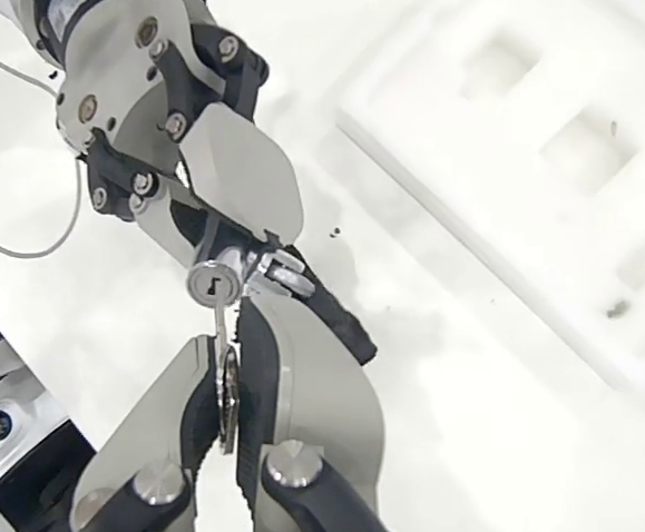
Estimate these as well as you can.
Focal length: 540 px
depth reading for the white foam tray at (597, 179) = 16.3 inches
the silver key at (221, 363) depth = 4.5 inches
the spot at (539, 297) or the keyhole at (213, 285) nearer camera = the keyhole at (213, 285)
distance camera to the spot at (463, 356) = 17.0 inches
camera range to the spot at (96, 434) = 17.8 inches
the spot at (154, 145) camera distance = 8.8 inches
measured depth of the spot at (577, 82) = 16.8 inches
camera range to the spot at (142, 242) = 18.7 inches
